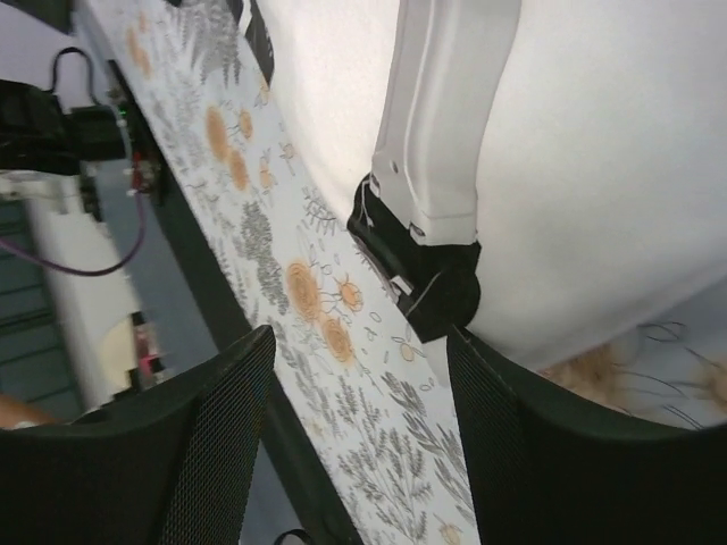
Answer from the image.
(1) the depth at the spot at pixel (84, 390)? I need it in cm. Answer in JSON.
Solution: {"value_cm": 220.4}
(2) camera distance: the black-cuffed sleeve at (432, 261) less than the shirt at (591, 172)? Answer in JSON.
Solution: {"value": false}
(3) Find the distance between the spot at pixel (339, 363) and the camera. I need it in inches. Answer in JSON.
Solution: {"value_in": 10.8}
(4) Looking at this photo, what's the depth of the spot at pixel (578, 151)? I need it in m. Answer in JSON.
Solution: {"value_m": 0.103}
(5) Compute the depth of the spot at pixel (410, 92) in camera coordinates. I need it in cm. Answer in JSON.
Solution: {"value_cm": 12.6}
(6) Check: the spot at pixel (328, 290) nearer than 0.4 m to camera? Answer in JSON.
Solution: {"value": true}
